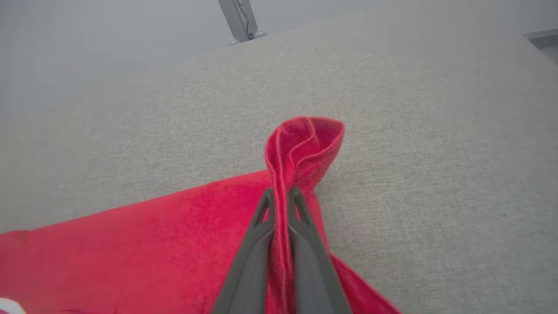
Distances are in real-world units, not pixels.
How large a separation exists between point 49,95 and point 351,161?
3.189 ft

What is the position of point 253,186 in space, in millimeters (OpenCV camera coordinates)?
(-21, 9, 170)

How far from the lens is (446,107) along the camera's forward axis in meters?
0.180

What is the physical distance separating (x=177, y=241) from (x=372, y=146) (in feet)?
0.559

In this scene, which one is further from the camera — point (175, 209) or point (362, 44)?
point (362, 44)

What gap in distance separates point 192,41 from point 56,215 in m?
0.529

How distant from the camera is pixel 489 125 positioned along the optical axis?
16.6cm

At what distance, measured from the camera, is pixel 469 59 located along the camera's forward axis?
20.2cm

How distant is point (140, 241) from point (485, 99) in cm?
31.2

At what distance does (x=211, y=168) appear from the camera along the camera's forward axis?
0.636 ft

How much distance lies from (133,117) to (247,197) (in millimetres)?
207

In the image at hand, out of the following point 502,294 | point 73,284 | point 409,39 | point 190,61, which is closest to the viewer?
point 502,294

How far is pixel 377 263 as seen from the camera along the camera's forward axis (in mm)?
138

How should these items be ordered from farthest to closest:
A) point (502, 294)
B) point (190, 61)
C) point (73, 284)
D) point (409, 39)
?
point (190, 61)
point (409, 39)
point (73, 284)
point (502, 294)

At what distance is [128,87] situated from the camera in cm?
32.5

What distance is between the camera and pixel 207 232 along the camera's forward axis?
0.161 m

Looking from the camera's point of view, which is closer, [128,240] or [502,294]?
[502,294]

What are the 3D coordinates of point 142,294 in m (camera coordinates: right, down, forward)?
(-0.098, 0.085, 0.151)

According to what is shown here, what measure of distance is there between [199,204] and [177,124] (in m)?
0.111

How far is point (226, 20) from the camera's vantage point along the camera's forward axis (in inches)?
20.81

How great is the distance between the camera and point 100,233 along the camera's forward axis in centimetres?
18.4

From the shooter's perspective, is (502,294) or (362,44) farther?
(362,44)

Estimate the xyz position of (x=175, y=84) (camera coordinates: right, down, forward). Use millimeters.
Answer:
(-139, -122, 287)
